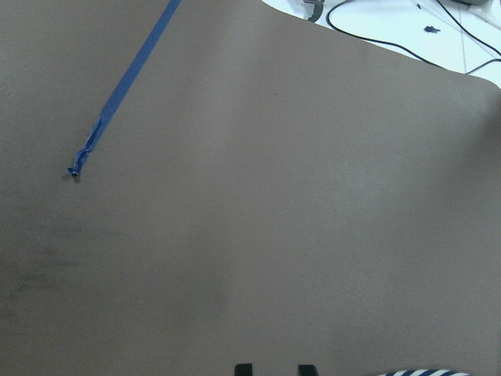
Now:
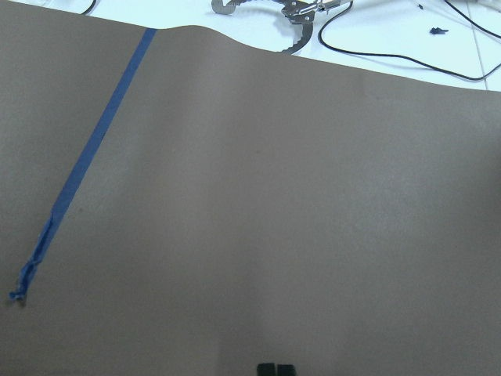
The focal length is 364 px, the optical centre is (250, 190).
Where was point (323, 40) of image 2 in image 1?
[330, 21]
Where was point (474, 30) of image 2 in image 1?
[462, 34]
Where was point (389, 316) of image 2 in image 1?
[371, 229]
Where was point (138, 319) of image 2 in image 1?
[172, 204]
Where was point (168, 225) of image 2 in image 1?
[199, 138]
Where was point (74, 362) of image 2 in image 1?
[120, 228]
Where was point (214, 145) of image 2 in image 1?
[240, 82]
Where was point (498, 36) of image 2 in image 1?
[481, 42]
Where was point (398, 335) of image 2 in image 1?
[377, 243]
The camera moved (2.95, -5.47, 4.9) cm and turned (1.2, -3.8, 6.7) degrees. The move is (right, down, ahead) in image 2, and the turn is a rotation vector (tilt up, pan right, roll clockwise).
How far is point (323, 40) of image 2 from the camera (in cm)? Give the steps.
Same point in image 1: (330, 21)
Lens distortion: small
Corrected for the turn = (330, 21) rotated by (-1.2, 3.8, -6.7) degrees = (335, 18)
Parallax in y = 18 − 40 = -22 px
Pixels from centre = 18 − 190 = -172 px
Depth = (focal length × move down − pixels from centre × move ahead) ÷ parallax = (364 × (-5.47) − (-172) × 4.9) ÷ (-22) = (-1991.08 − (-842.8)) ÷ (-22) = -1148.28 ÷ (-22) = 52.2 cm
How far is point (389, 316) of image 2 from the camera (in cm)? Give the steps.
Same point in image 1: (371, 229)
Lens distortion: small
Corrected for the turn = (371, 229) rotated by (-1.2, 3.8, -6.7) degrees = (403, 222)
Parallax in y = 222 − 316 = -94 px
Pixels from centre = 222 − 190 = 32 px
Depth = (focal length × move down − pixels from centre × move ahead) ÷ parallax = (364 × (-5.47) − 32 × 4.9) ÷ (-94) = (-1991.08 − 156.8) ÷ (-94) = -2147.88 ÷ (-94) = 22.8 cm
